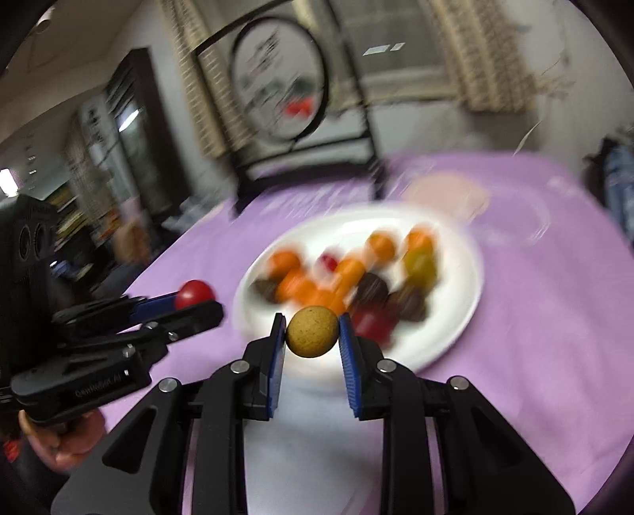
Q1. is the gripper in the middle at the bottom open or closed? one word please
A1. closed

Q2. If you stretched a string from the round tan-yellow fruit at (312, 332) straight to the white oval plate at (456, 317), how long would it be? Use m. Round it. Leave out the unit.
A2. 0.13

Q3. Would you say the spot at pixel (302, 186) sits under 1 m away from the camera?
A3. yes

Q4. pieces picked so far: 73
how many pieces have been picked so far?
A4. 73 pieces

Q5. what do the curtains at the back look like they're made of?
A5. woven fabric

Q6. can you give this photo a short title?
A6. sorting fruit on a purple table

